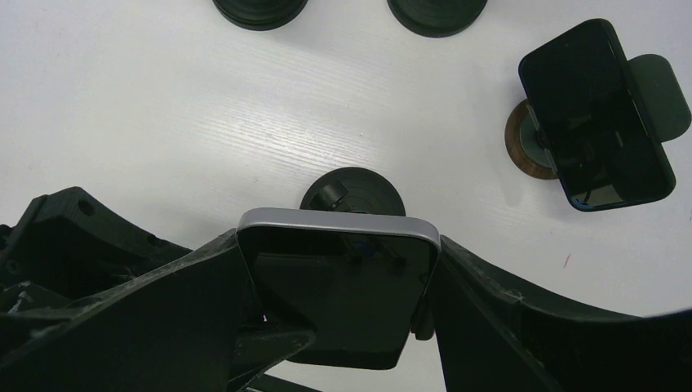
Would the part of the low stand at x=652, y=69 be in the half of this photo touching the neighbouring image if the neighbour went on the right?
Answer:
yes
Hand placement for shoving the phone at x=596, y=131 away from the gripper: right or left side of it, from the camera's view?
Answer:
left
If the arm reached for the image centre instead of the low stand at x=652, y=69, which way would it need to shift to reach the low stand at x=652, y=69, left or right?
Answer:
right
